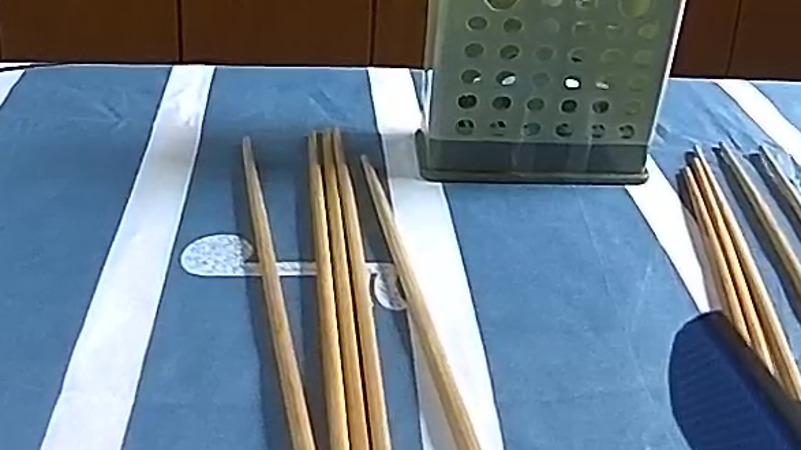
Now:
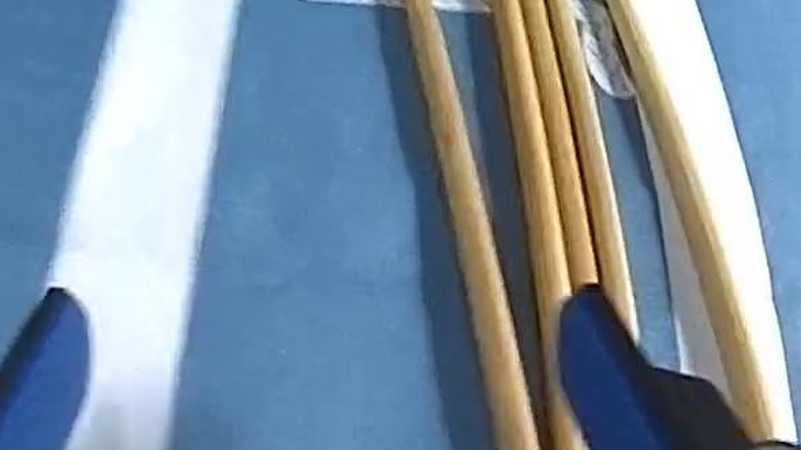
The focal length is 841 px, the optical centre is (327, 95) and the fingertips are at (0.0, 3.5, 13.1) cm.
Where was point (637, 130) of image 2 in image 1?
[405, 325]
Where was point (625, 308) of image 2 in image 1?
[379, 412]
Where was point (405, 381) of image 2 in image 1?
[247, 446]
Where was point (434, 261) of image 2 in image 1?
[268, 394]
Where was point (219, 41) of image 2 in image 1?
[152, 298]
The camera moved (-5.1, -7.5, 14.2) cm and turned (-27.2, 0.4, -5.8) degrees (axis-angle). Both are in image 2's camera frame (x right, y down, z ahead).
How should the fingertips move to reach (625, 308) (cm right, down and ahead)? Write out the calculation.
In image 1: (379, 412)
Lens distortion: large, but it has little effect on this depth
Without the rotation = (379, 412) rotated by (27.2, -0.4, 5.8) degrees = (359, 2)
Parallax in y = 2 - 308 = -306 px
Pixels from centre = 2 - 95 = -93 px
Depth = (focal length * move down - pixels from centre * move ahead) / parallax = (841 * (-7.5) - (-93) * 14.2) / (-306) = (-6307.5 - (-1320.6)) / (-306) = -4986.9 / (-306) = 16.3 cm
Right of the camera ~ 6.2 cm
Down from the camera ~ 4.4 cm
Offset = (right, down, depth) - fingertips = (6.2, 4.4, 16.3) - (0.0, 3.5, 13.1) = (6.2, 0.9, 3.2) cm
Between the fingers? no
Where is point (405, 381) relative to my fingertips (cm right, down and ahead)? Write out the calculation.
In image 1: (247, 446)
Lens distortion: too large to triangulate
Depth ~ 15.7 cm
Right of the camera ~ 1.5 cm
Down from the camera ~ 5.6 cm
Offset = (right, down, depth) - fingertips = (1.5, 5.6, 15.7) - (0.0, 3.5, 13.1) = (1.5, 2.1, 2.6) cm
Between the fingers? no
